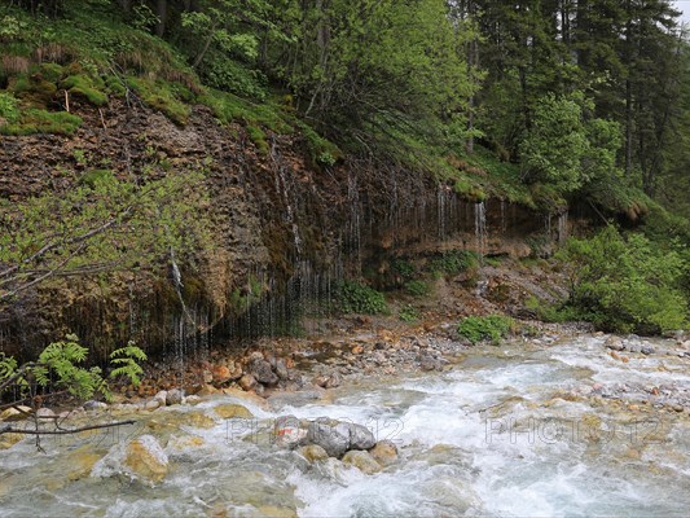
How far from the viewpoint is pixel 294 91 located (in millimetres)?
14519

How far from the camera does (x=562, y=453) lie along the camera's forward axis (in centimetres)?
594

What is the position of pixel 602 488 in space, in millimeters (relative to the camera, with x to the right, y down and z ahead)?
(2683, 2392, 5142)

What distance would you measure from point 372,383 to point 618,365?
16.8 ft

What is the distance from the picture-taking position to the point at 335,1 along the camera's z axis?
13.3 metres

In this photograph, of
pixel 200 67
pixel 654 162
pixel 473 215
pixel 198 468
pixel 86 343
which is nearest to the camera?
pixel 198 468

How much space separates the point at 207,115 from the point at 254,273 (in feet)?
12.0

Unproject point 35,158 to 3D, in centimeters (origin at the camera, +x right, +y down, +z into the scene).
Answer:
(-496, -161, 808)

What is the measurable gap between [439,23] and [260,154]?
705 centimetres

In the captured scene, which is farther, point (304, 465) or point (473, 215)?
point (473, 215)

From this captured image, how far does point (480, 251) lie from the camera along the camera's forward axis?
58.6ft

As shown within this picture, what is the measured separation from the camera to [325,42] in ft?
45.3

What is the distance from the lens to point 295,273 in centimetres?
1196

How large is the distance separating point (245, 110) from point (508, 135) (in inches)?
586

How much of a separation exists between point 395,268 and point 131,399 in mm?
9330

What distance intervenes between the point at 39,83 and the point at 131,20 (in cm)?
498

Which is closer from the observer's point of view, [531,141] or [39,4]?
[39,4]

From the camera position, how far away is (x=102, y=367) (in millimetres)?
8202

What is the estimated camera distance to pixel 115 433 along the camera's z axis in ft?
20.5

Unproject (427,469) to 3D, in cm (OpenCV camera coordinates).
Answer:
(94, 238, 563)

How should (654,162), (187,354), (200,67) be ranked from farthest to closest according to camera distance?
(654,162) > (200,67) > (187,354)

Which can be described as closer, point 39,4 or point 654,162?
point 39,4

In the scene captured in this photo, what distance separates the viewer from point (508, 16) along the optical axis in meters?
20.1
